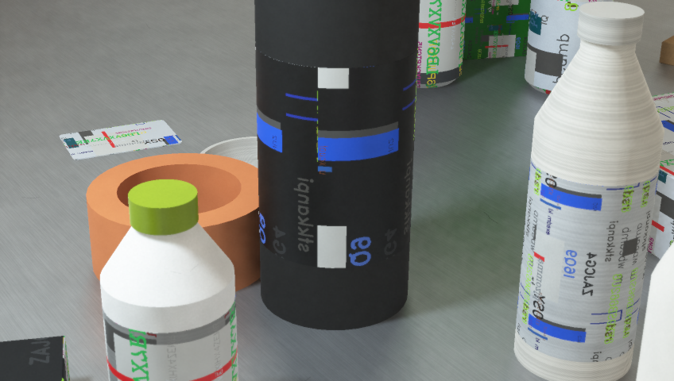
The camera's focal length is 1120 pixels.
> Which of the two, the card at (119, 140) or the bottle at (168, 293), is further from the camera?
The card.
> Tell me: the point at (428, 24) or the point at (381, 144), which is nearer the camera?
The point at (381, 144).
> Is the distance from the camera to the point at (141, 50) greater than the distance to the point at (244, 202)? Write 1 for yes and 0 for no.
1
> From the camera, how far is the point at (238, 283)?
0.669 m.
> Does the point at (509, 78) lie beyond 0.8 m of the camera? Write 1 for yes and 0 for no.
1
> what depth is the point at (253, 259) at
0.674 m.
